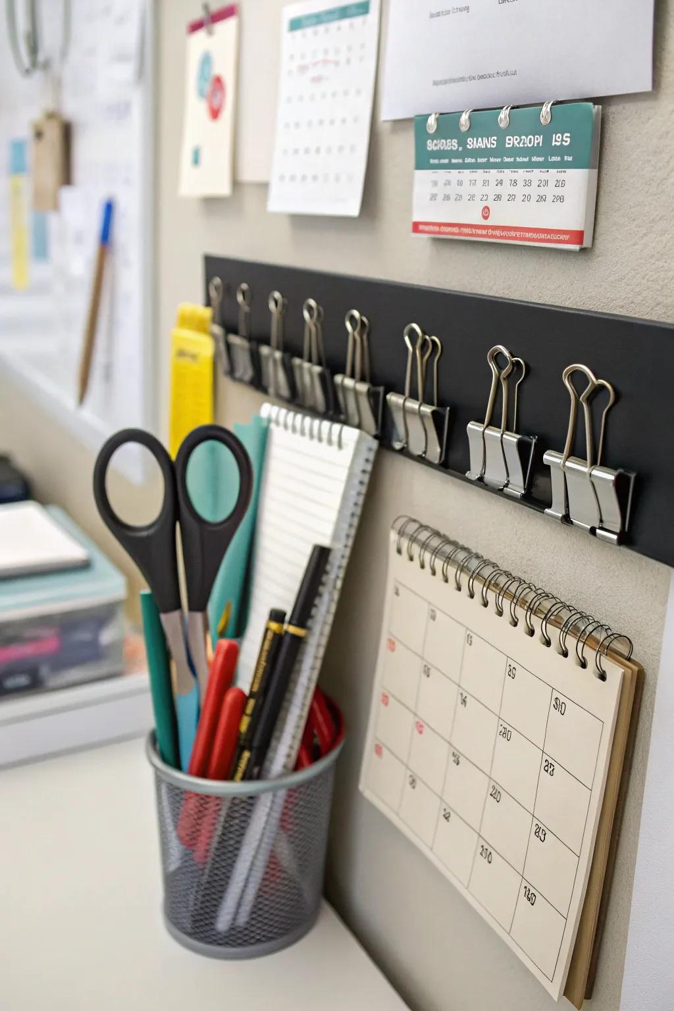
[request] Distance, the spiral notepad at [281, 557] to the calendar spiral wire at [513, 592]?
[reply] 146 millimetres.
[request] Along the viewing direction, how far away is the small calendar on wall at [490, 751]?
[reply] 586 millimetres.
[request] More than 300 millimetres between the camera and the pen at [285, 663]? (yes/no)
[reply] Yes.
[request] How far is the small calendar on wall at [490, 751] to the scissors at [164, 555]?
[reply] 166 millimetres.
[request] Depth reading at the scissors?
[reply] 636 millimetres.
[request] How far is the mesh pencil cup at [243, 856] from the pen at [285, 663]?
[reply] 90 millimetres.
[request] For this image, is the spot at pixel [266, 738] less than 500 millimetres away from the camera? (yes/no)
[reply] No.
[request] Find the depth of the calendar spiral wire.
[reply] 570 millimetres.
